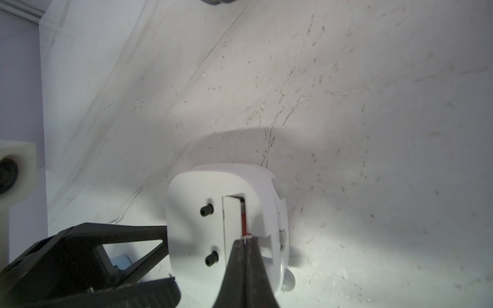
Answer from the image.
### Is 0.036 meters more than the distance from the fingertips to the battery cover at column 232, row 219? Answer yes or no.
yes

